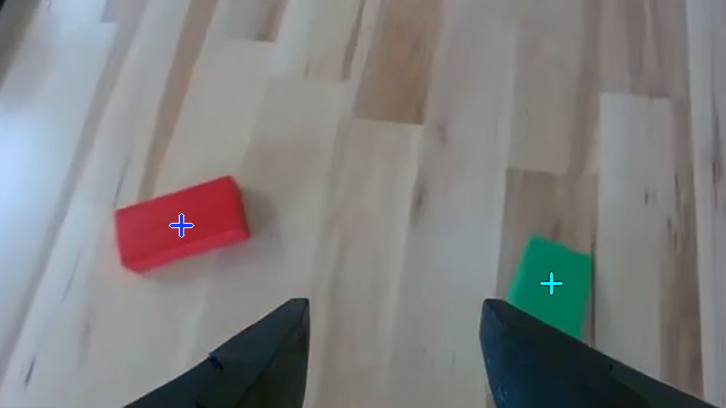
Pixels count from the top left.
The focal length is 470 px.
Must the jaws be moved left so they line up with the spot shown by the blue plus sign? yes
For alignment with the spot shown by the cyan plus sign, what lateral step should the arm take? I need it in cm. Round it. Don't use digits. seven centimetres right
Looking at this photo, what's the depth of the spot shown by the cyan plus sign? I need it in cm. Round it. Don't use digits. twenty centimetres
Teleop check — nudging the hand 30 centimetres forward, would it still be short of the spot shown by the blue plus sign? no
